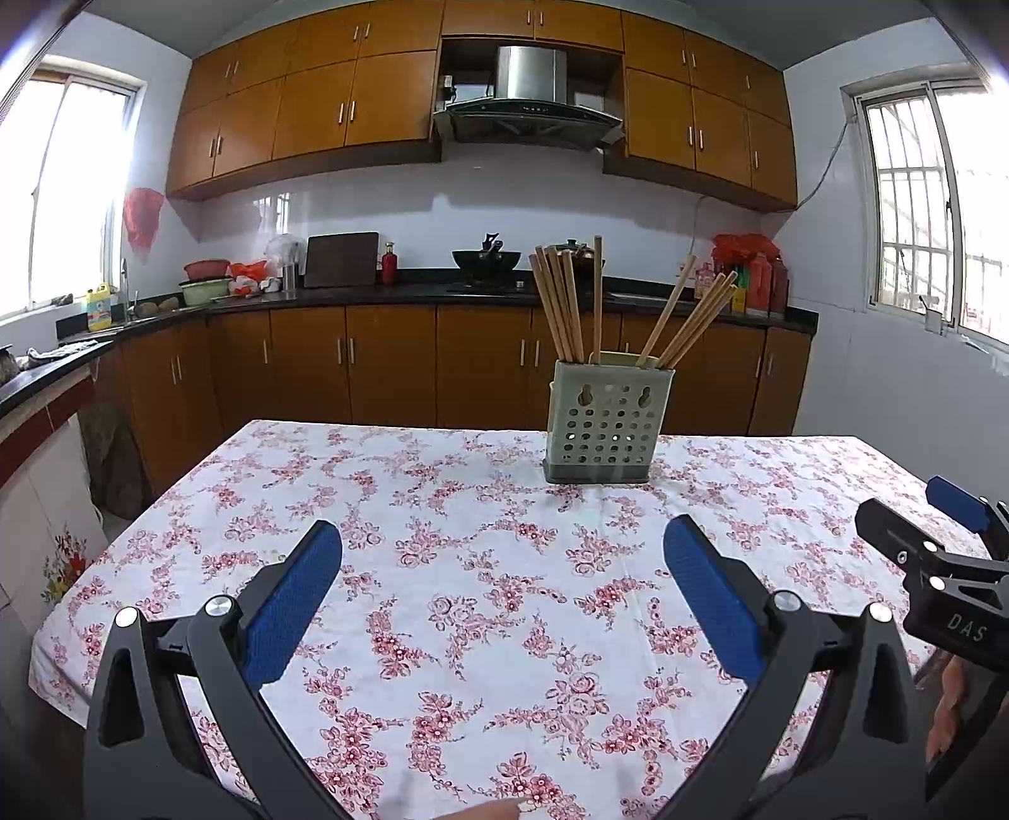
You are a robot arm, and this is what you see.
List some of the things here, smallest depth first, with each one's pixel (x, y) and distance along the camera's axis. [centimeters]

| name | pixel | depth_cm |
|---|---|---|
| stainless steel range hood | [528, 105] | 129.2 |
| brown wooden cabinet | [391, 98] | 130.9 |
| brown wooden cabinet | [659, 117] | 138.4 |
| brown wooden cabinet | [771, 142] | 139.2 |
| brown wooden cabinet | [722, 152] | 143.8 |
| brown wooden cabinet | [309, 345] | 149.5 |
| brown wooden cabinet | [243, 371] | 151.2 |
| brown wooden cabinet | [391, 350] | 152.7 |
| brown wooden cabinet | [485, 355] | 155.6 |
| brown wooden cabinet | [779, 392] | 166.9 |
| red bottle | [389, 260] | 186.2 |

